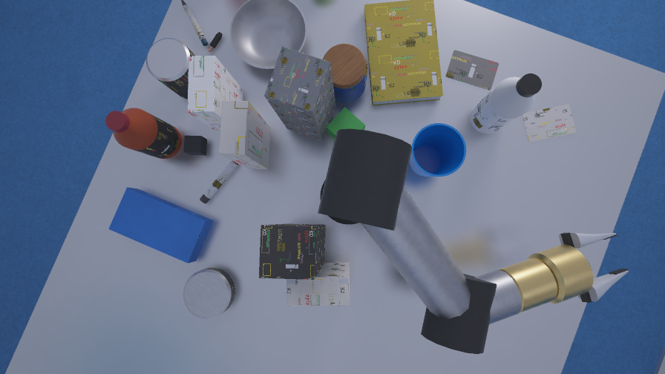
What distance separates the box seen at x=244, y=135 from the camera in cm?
59.5
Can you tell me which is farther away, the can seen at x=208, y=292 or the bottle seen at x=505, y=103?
can
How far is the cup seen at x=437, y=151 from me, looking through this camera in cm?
74.9
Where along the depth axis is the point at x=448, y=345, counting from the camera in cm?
47.6
